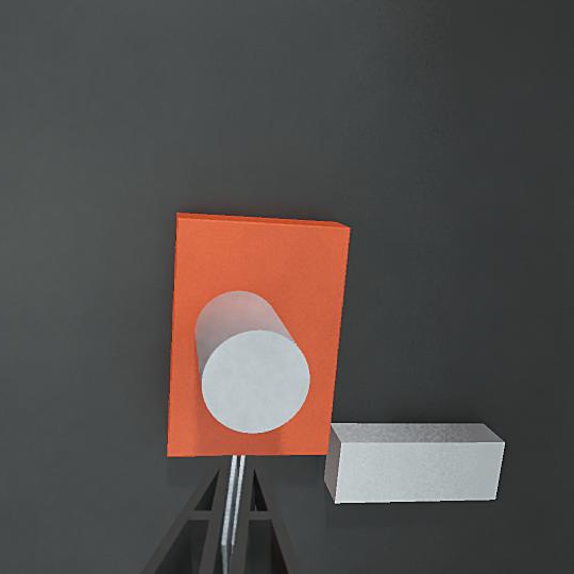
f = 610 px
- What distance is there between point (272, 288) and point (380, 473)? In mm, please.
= 78
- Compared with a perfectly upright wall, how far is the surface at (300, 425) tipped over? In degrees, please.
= 90
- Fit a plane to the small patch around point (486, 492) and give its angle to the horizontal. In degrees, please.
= 0
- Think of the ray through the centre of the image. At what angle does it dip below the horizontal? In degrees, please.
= 74
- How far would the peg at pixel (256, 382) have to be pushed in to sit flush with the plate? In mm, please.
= 43
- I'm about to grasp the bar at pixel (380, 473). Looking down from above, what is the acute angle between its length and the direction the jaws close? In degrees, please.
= 5
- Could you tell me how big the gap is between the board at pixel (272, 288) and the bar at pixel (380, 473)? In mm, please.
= 5
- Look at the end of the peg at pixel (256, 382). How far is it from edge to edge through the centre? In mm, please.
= 27
